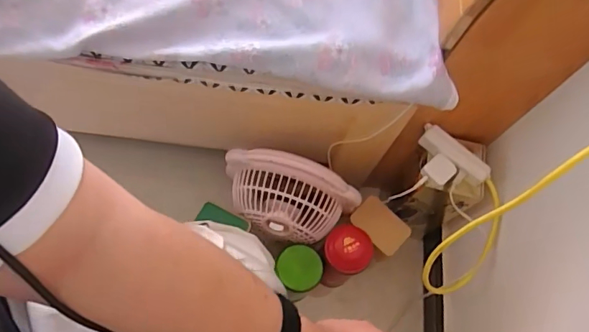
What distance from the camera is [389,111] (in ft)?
2.375

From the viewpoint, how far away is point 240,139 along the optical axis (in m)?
0.883

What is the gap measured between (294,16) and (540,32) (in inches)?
11.93

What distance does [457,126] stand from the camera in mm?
781

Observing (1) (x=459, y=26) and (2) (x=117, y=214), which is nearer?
(2) (x=117, y=214)

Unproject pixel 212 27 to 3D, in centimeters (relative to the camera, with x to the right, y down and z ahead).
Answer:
(-10.9, -18.4, 63.0)

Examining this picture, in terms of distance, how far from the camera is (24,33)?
62.9 centimetres

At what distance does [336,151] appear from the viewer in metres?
0.908

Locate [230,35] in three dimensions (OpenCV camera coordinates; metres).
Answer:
(-0.084, -0.172, 0.623)

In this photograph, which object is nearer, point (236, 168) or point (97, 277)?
point (97, 277)

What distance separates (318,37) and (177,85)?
0.226m

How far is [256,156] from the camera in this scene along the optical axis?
2.622 feet

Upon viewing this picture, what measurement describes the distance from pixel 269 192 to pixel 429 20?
0.376 metres

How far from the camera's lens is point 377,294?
1.075m

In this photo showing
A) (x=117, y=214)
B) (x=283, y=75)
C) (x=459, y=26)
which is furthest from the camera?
(x=283, y=75)

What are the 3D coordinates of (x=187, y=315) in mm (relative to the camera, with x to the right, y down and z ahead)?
(-73, 102, 322)

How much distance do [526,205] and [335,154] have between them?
1.165ft

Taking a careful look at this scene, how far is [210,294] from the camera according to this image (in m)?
0.320

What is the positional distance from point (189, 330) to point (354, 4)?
484 mm

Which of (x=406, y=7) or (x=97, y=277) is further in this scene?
(x=406, y=7)

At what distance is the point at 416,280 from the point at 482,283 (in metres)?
0.177

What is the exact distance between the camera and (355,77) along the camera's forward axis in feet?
2.018

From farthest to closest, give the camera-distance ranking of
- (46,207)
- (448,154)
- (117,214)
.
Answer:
(448,154) > (117,214) > (46,207)
